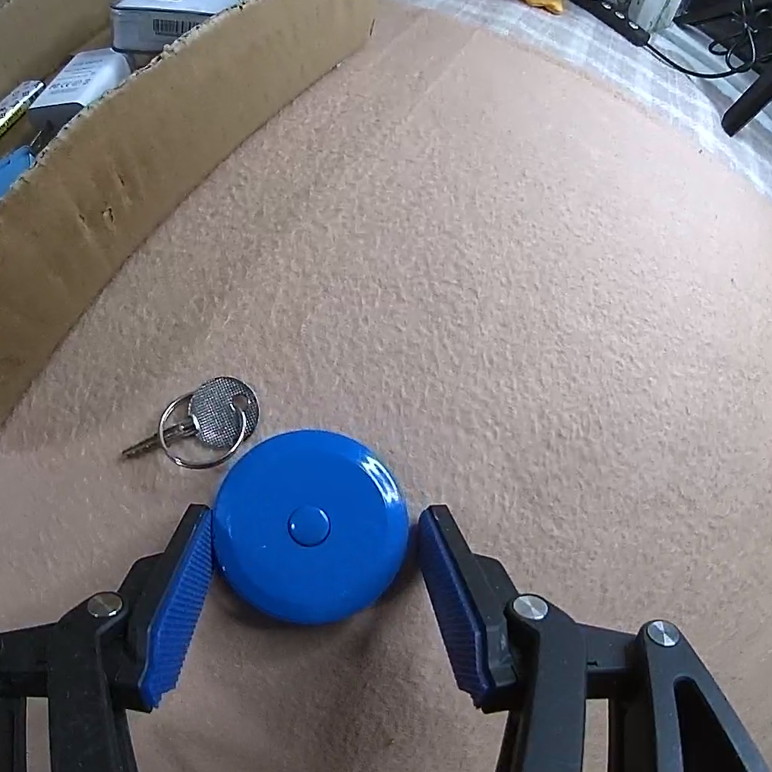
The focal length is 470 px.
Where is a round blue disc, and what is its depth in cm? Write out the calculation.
Position in the image: (311, 527)
Edges: (213, 526), (409, 526)
Apparent size = 409 - 213 = 196 px
Physical size ~ 4.9 cm
Depth = focal length * physical size / apparent size = 470 * 4.9 / 196 = 11.8 cm
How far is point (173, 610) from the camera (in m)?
0.080
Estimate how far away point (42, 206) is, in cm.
9.5
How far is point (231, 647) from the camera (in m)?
0.115
